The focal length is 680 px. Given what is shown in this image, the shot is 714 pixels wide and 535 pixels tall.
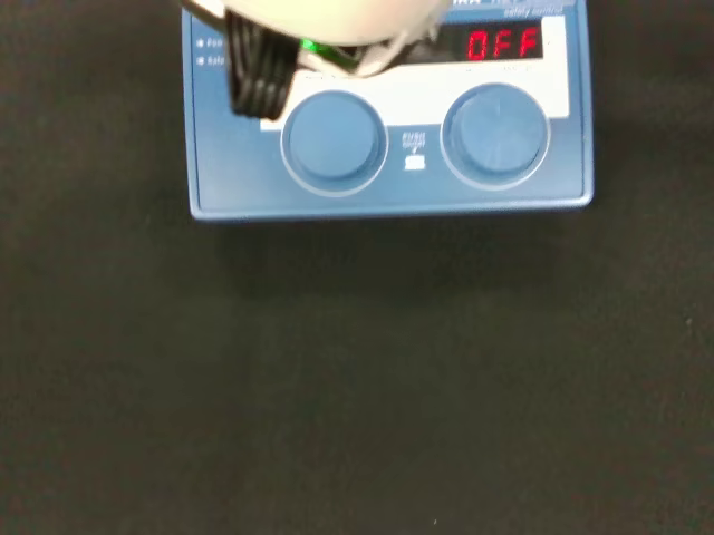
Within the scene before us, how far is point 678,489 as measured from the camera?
0.257 m

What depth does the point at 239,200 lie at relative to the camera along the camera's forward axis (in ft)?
0.849

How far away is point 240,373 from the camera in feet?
0.889

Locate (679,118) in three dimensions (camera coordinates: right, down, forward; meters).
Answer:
(0.141, -0.067, 0.305)

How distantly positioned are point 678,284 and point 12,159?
287mm

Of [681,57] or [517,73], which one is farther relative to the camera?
[681,57]

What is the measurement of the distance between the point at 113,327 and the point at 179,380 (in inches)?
1.42

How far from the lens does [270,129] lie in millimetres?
260

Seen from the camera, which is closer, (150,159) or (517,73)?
(517,73)

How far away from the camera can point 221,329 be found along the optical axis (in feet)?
0.910

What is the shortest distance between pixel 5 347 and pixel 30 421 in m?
0.033

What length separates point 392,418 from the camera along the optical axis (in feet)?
0.869

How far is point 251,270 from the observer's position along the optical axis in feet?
0.936

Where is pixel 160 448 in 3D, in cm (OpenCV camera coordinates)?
(-7.6, 6.9, 26.1)

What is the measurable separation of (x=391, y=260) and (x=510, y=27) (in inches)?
4.04

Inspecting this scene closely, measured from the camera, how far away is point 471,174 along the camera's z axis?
10.03 inches

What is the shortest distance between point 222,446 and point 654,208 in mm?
204

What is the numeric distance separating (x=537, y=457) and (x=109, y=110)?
232 mm

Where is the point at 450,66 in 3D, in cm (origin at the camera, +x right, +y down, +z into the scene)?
(3.4, -7.7, 26.1)

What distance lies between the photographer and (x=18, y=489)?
10.08 inches
